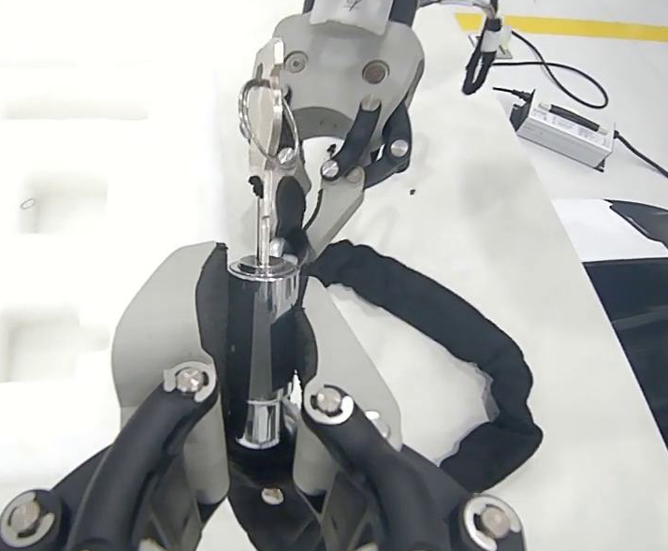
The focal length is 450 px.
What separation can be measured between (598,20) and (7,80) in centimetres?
218.6

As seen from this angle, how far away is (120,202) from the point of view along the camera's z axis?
0.855ft

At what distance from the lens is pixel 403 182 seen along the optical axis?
1.235 ft

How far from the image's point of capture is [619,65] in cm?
172.0

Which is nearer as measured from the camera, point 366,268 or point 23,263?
point 23,263

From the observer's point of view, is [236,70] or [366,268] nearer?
[366,268]

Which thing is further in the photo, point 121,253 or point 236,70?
point 236,70

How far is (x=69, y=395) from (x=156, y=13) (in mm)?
379

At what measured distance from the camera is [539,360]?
0.32 m

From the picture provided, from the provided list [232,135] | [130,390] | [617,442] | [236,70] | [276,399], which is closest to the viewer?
[130,390]

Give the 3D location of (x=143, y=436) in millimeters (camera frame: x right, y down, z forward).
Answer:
(-31, 27, 70)

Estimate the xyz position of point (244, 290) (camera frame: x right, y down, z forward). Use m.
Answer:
(-0.021, 0.003, 0.102)

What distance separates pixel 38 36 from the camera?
14.02 inches

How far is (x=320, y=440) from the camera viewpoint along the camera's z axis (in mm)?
80

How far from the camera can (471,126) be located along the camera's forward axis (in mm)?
433

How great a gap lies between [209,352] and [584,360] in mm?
318

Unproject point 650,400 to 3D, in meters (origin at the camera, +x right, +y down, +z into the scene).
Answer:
(0.434, 0.172, 0.661)

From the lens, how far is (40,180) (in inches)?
10.08

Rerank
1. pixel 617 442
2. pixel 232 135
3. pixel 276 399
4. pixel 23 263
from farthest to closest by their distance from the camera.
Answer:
pixel 232 135, pixel 617 442, pixel 23 263, pixel 276 399

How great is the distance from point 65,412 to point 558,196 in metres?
1.36

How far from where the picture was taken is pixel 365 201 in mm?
356

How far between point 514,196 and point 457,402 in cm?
19.6
